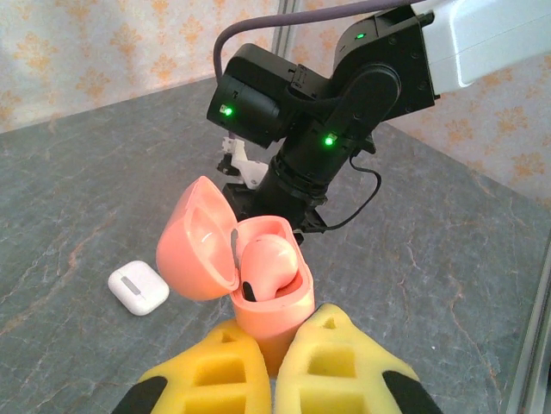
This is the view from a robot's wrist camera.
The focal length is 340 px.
Point (396, 236) has a depth from the camera of 49 centimeters.
From the viewpoint of this photo, point (278, 299) is 8 centimeters away.
From the lens, point (381, 306) is about 40 centimeters away.
When point (103, 58) and point (45, 261) are compared by camera distance, the farther is point (103, 58).
The distance from the camera to point (15, 366) comes out to 29 centimeters.
The z-distance from the camera to point (126, 313) is 34 centimeters.
